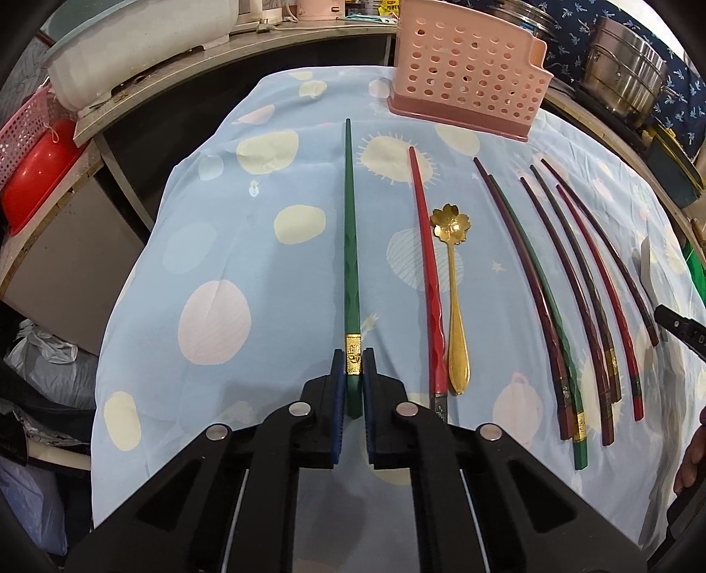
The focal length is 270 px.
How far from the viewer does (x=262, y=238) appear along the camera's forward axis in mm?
159

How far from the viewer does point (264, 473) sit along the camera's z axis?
47 millimetres

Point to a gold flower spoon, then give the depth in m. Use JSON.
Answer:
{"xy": [454, 303], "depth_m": 0.146}

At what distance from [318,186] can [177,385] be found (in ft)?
0.514

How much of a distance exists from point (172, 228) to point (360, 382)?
16.8 centimetres

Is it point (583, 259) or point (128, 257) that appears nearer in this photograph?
point (583, 259)

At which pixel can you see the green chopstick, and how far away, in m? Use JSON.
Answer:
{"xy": [350, 229], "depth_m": 0.162}

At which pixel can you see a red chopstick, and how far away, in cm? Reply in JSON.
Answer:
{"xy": [426, 269], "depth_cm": 15.5}

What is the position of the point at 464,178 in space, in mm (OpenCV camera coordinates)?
(93, -90, 202)

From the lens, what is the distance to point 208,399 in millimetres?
110

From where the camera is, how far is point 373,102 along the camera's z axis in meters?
0.270

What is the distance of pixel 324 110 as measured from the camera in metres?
0.246

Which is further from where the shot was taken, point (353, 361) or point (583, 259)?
point (583, 259)

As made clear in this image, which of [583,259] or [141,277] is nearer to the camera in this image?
[141,277]

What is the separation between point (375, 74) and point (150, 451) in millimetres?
448

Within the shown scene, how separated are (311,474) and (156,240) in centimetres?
18.3

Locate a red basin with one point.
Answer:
(39, 172)

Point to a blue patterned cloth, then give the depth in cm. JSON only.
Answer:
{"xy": [220, 246], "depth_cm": 15.5}

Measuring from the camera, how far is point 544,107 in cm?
43.5

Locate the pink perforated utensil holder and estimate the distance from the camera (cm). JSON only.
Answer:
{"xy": [467, 71], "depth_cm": 19.8}

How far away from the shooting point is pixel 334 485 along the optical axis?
3.82 inches

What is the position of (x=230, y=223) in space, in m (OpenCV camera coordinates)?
(-0.082, -0.042, 0.165)

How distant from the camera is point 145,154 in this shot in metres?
0.449
